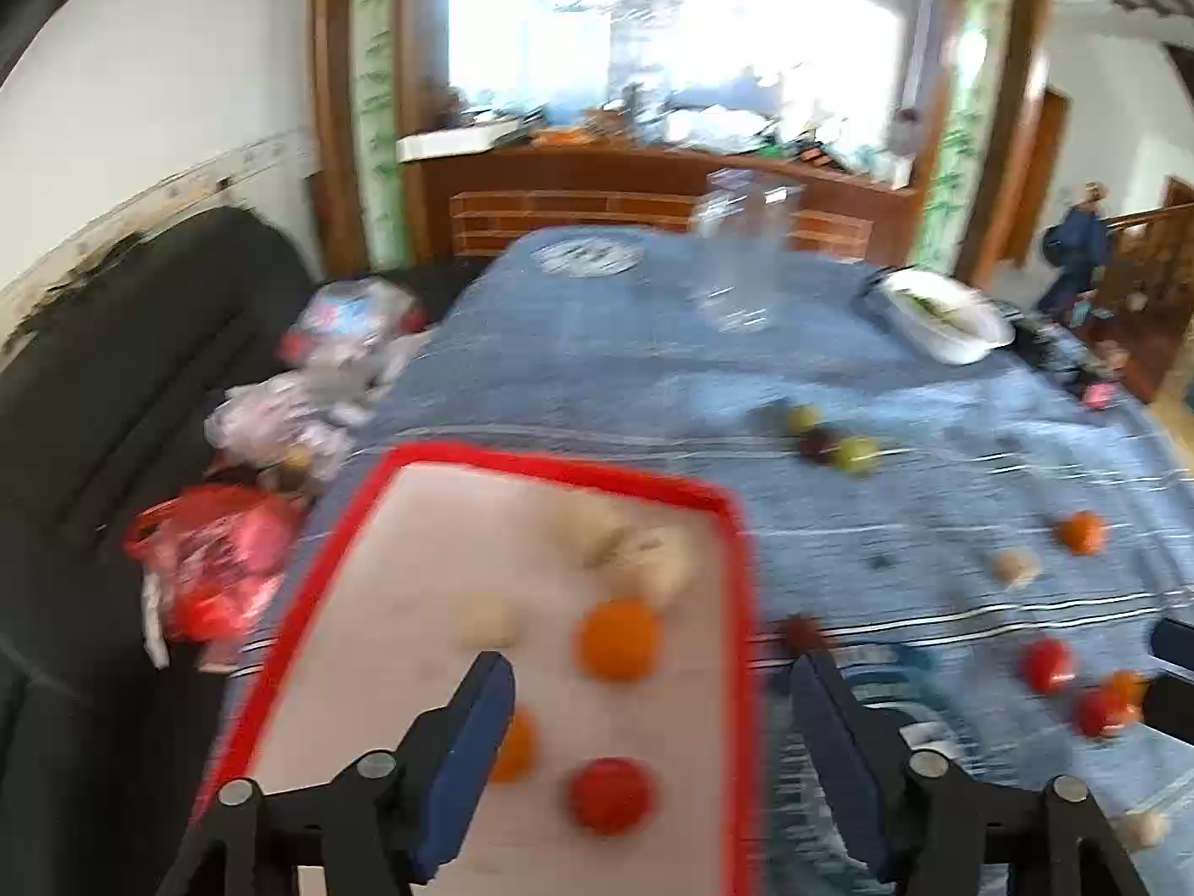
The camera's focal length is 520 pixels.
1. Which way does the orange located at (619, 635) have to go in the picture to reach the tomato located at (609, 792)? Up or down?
down
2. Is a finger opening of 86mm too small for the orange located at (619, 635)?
No.
